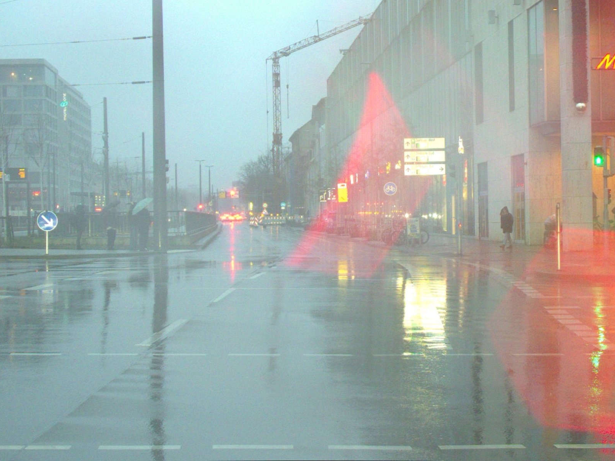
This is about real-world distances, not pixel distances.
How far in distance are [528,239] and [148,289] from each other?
674 inches

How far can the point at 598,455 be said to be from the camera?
800 cm

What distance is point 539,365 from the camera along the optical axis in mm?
50929

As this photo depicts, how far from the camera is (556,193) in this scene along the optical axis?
167 ft

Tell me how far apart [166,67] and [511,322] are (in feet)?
64.5

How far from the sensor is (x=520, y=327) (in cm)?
5612

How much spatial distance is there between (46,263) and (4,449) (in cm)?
3184

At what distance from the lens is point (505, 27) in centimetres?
5702

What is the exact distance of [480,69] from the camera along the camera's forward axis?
185ft

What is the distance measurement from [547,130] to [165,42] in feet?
50.2

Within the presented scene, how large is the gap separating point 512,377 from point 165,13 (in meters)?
22.1

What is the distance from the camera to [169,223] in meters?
45.7

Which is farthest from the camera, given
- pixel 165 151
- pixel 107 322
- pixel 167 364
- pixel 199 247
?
pixel 199 247

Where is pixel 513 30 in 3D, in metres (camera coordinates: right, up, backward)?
(8.70, 8.38, -55.58)

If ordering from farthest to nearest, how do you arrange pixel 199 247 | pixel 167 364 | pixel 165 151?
pixel 199 247
pixel 165 151
pixel 167 364

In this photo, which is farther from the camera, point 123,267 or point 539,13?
point 539,13

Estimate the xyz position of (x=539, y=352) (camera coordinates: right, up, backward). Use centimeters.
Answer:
(900, -470, -5100)

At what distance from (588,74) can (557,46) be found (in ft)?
12.3

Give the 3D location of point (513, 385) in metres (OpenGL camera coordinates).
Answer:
(8.73, -6.52, -55.77)

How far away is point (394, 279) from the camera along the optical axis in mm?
61616

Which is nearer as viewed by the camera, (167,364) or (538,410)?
(167,364)

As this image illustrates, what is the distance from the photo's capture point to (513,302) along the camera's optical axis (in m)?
56.3
